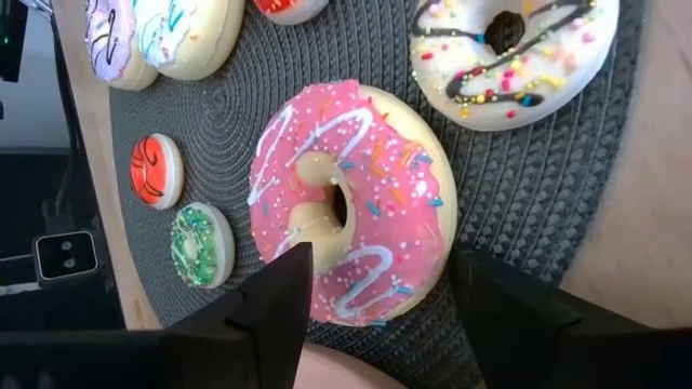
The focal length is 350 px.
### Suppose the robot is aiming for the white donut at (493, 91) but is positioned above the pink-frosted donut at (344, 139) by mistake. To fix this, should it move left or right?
Right.

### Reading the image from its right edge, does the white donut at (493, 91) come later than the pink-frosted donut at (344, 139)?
No.

